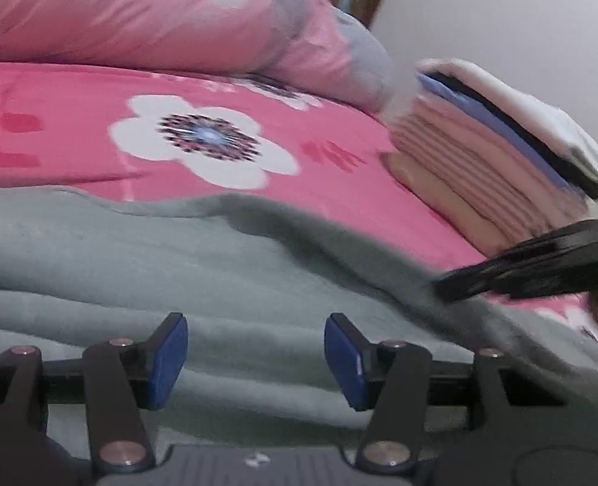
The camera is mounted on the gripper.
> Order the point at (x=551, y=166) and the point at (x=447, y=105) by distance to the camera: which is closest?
The point at (x=551, y=166).
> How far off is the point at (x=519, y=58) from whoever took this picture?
145.3 cm.
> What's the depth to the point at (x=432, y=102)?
64.1 cm.
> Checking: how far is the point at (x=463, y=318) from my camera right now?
30.3 cm.
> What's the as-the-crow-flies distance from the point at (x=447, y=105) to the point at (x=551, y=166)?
19.1 cm.
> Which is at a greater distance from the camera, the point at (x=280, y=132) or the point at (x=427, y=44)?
The point at (x=427, y=44).
